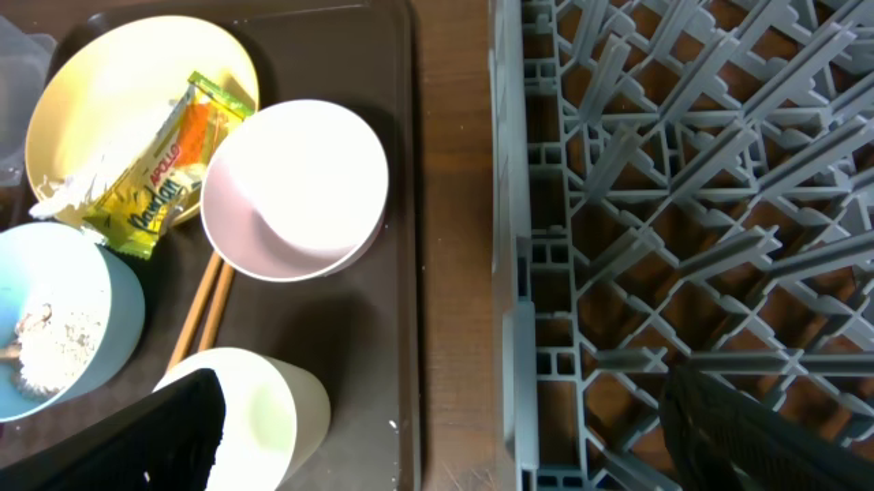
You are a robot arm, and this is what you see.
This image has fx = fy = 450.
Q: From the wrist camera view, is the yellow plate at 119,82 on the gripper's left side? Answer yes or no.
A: yes
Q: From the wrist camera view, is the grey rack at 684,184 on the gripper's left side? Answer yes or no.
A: no
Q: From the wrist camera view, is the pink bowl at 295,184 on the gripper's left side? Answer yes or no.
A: yes
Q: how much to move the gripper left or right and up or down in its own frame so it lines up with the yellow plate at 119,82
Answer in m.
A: left by 0.257 m, then up by 0.042 m
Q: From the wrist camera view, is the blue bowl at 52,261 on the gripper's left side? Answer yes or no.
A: yes
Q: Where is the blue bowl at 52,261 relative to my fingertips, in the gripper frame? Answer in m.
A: left by 0.258 m, then down by 0.063 m, then forward by 0.191 m
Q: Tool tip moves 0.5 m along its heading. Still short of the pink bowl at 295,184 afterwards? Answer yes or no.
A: no
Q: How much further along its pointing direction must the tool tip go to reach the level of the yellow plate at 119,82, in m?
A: about 0.306 m
